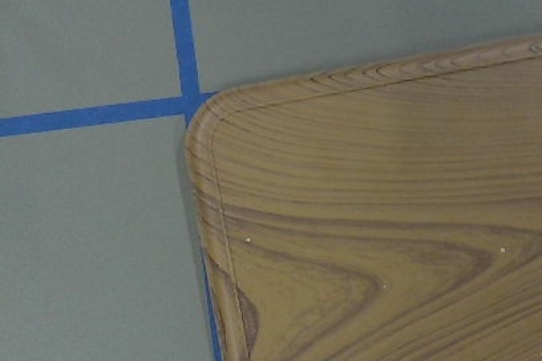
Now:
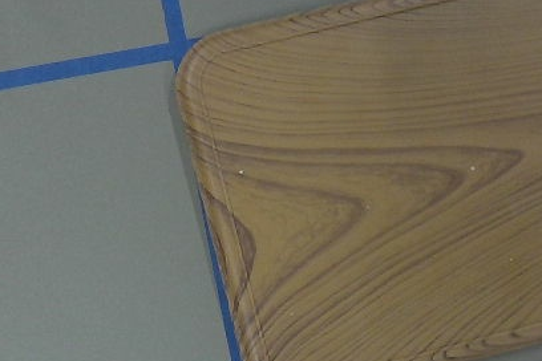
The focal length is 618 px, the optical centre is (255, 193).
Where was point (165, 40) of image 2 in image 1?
[178, 93]
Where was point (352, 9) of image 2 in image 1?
[378, 72]
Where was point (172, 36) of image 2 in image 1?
[185, 89]
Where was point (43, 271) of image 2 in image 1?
[30, 332]
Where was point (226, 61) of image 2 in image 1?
[239, 120]
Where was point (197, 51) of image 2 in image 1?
[209, 107]
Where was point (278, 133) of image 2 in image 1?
[291, 200]
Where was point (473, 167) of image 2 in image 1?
[503, 249]
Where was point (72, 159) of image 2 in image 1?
[70, 214]
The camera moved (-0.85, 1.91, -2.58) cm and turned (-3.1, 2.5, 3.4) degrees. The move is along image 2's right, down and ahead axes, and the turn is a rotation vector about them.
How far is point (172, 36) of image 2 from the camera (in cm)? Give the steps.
In image 1: (185, 89)
Lens distortion: small
Corrected for the turn = (185, 89) rotated by (3.1, -2.5, -3.4) degrees = (149, 59)
Shift in x = 149 - 172 = -23 px
Pixels from centre = 149 - 255 = -106 px
Depth = (focal length × move right - pixels from centre × move ahead) / shift = (618 × (-0.85) - (-106) × (-2.58)) / (-23) = (-525.3 - 273.48) / (-23) = -798.78 / (-23) = 34.7 cm
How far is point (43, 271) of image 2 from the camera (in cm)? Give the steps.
In image 1: (30, 332)
Lens distortion: small
Corrected for the turn = (30, 332) rotated by (3.1, -2.5, -3.4) degrees = (9, 313)
Shift in y = 313 - 271 = 42 px
Pixels from centre = 313 - 193 = 120 px
Depth = (focal length × move down - pixels from centre × move ahead) / shift = (618 × 1.91 - 120 × (-2.58)) / 42 = (1180.38 - (-309.6)) / 42 = 1489.98 / 42 = 35.5 cm
